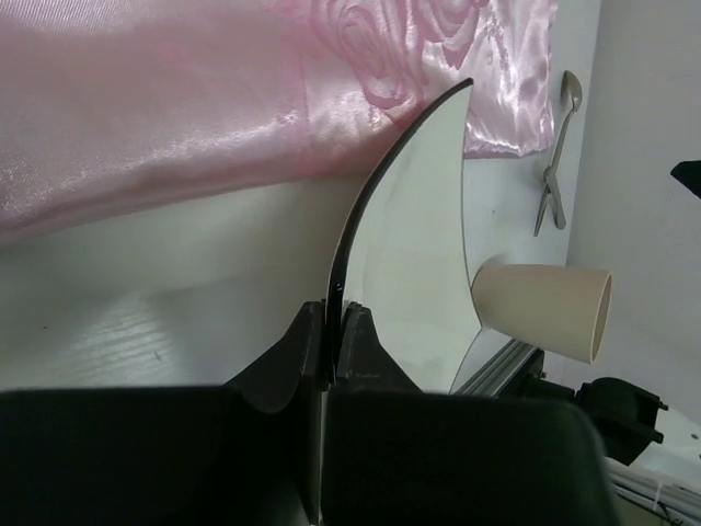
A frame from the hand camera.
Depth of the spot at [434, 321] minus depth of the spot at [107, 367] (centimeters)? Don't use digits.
seventeen centimetres
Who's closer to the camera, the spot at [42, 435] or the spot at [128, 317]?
the spot at [42, 435]
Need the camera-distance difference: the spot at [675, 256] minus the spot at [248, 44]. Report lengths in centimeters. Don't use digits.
fifty-two centimetres
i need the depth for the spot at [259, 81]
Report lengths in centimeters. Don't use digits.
sixteen centimetres
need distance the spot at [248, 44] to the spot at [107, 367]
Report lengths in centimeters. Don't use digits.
twelve centimetres
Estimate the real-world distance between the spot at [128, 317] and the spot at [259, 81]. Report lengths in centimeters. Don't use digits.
ten centimetres
